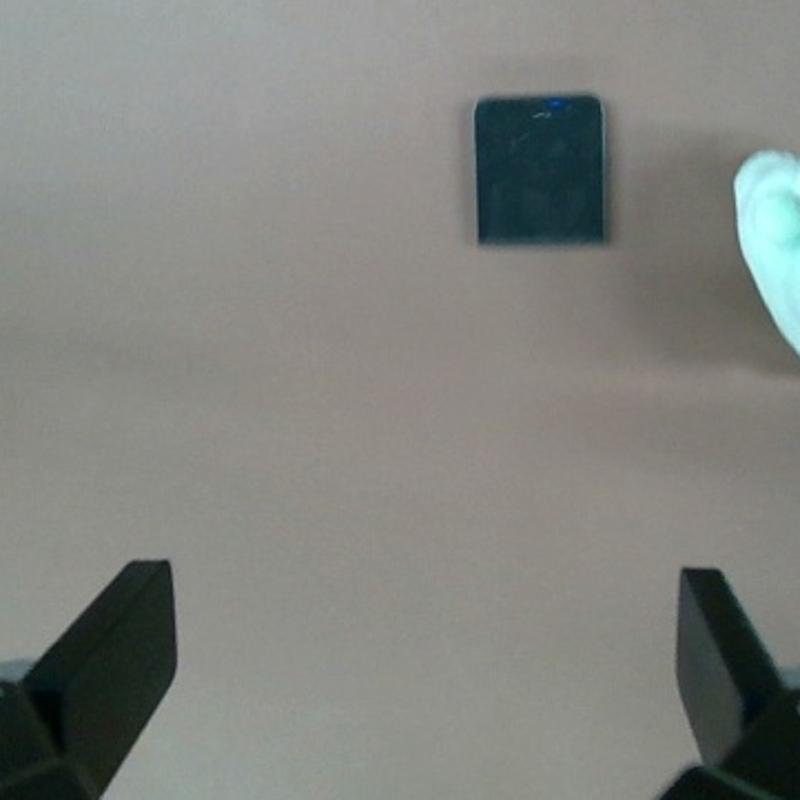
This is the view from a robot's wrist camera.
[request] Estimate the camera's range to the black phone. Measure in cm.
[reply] 49 cm
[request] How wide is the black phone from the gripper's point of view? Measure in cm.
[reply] 7 cm
